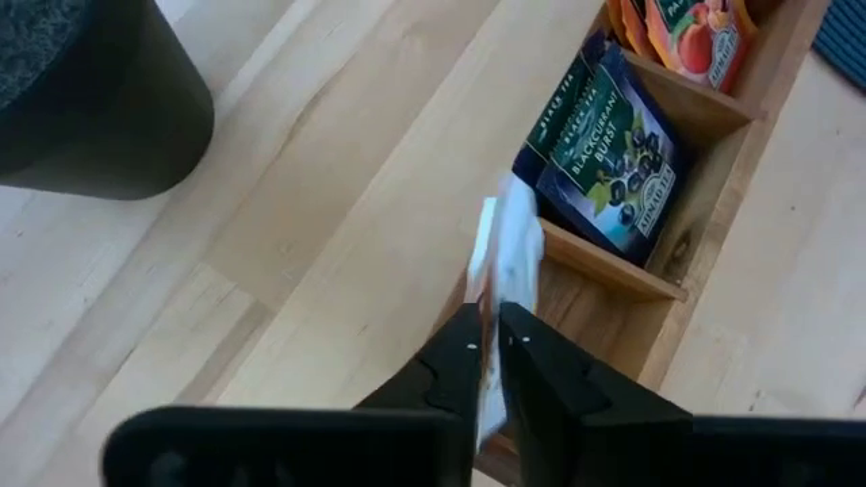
how much left or right till im lined up with the white sachet @ (504, 264)
Right by 0.007 metres.
How far does the hand have to reach forward to get level with the white sachet @ (504, 264)?
0.009 metres.
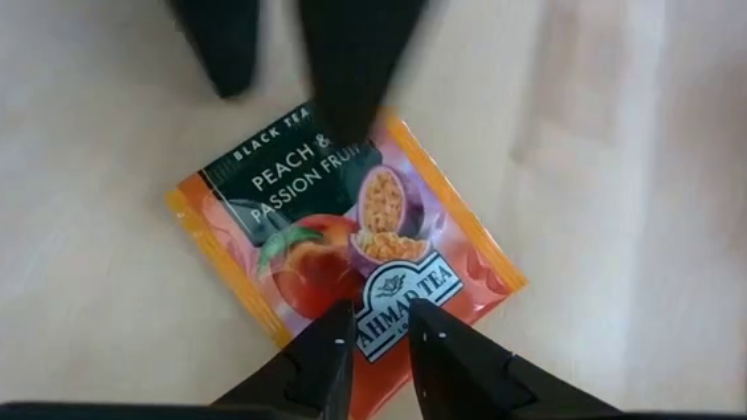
how much left or right till im lined up with the red-orange tea sachet @ (343, 245)
Left by 0.006 metres.
